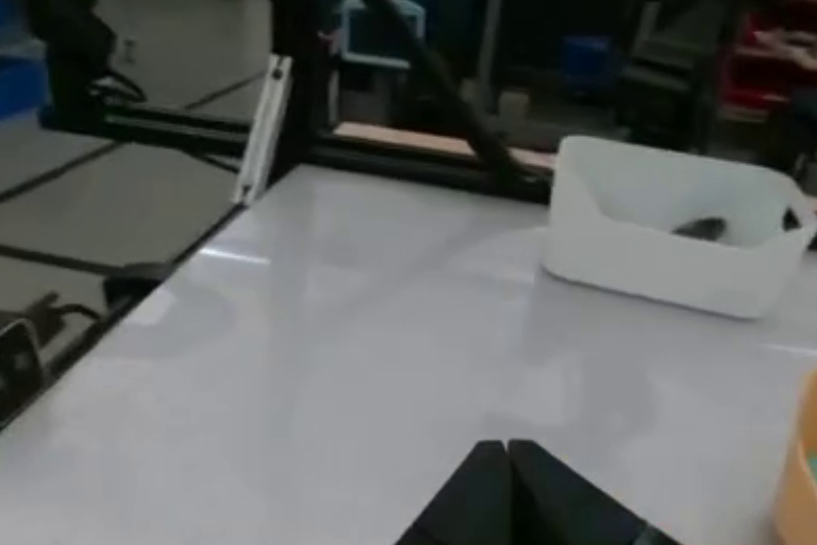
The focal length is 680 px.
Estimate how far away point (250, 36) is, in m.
4.823
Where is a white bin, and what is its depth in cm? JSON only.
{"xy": [673, 252], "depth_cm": 50.6}
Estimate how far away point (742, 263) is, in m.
0.501
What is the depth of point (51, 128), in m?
0.723
